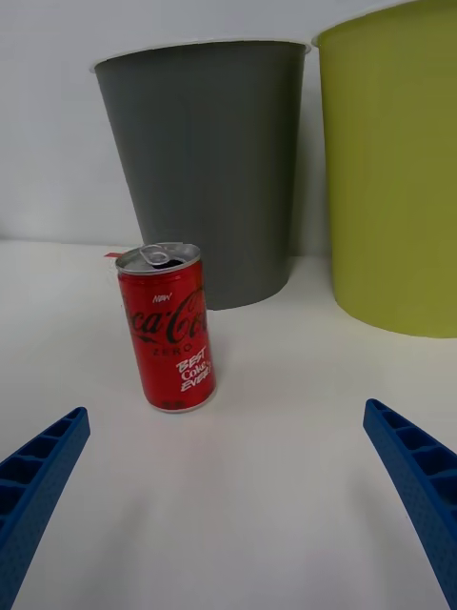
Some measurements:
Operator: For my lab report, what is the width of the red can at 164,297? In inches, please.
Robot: 1.9 inches.
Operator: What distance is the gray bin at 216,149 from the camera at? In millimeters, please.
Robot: 309 millimeters.
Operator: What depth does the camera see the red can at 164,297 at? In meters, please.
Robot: 0.212 meters.
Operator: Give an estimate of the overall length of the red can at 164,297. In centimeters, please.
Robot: 11.1 centimeters.
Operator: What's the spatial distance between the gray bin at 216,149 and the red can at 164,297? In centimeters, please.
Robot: 16.1 centimeters.
